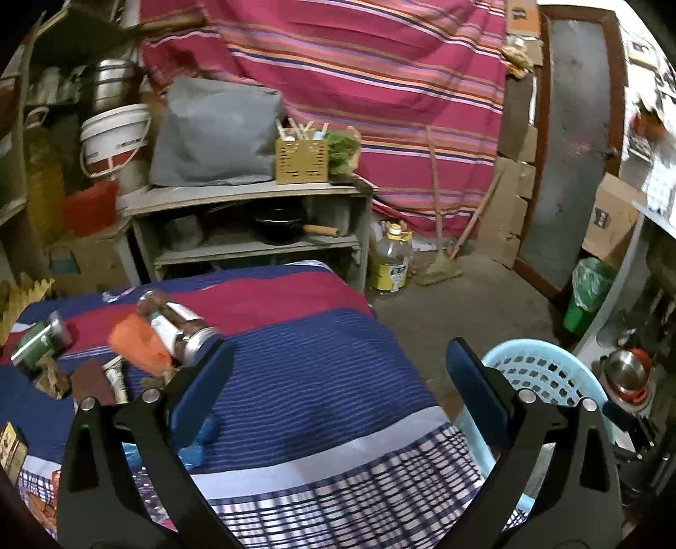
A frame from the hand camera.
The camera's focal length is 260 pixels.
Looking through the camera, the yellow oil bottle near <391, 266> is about 1108 millimetres away.
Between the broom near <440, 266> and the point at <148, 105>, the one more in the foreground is the point at <148, 105>.
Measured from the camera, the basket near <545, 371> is 280 millimetres away.
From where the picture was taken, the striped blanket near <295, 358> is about 277 millimetres away.
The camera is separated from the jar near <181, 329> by 235 millimetres.
